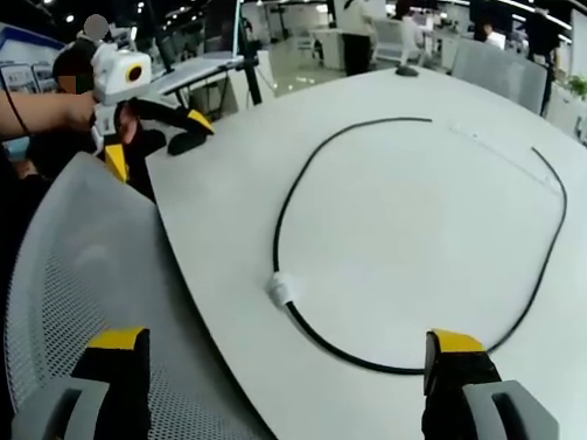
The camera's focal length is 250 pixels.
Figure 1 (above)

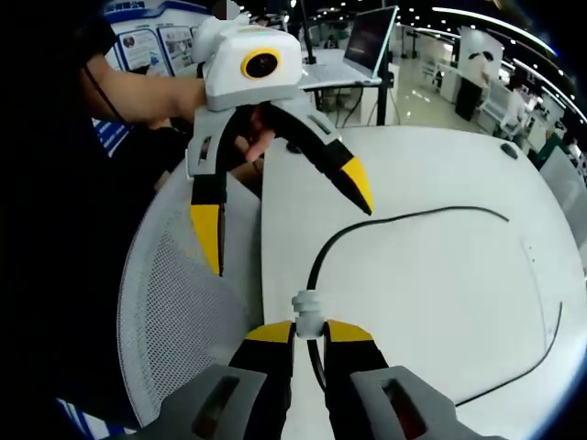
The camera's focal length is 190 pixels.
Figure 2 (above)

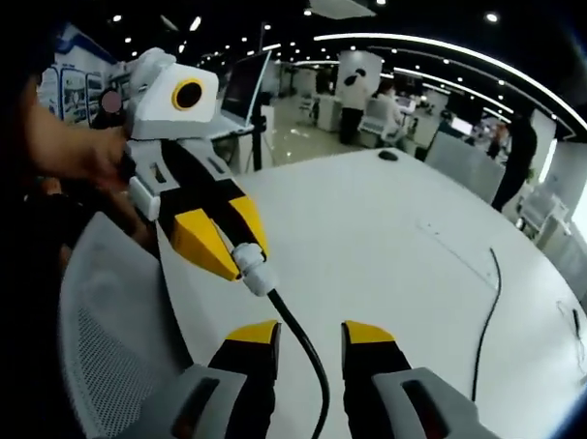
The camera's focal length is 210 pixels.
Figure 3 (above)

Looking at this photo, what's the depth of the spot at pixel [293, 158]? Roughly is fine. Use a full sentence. The camera is separated from the spot at pixel [293, 158] by 2722 mm.
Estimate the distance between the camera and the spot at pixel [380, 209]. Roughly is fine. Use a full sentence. In this image, the depth of the spot at pixel [380, 209] is roughly 519 mm.
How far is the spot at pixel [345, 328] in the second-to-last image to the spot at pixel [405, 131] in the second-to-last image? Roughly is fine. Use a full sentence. The estimated distance from the spot at pixel [405, 131] in the second-to-last image to the spot at pixel [345, 328] in the second-to-last image is 579 mm.
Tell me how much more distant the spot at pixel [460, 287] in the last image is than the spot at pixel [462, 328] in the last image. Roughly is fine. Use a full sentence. The additional distance from the camera to the spot at pixel [460, 287] in the last image, beyond the spot at pixel [462, 328] in the last image, is 75 mm.
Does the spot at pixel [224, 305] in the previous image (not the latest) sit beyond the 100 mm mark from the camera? Yes.
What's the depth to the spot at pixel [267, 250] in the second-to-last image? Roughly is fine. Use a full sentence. The depth of the spot at pixel [267, 250] in the second-to-last image is 312 mm.
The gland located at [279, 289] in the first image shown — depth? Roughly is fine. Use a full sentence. Looking through the camera, the gland located at [279, 289] in the first image shown is about 234 mm away.
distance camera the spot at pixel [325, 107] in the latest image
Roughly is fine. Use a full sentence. The distance from the camera to the spot at pixel [325, 107] in the latest image is 3622 mm.
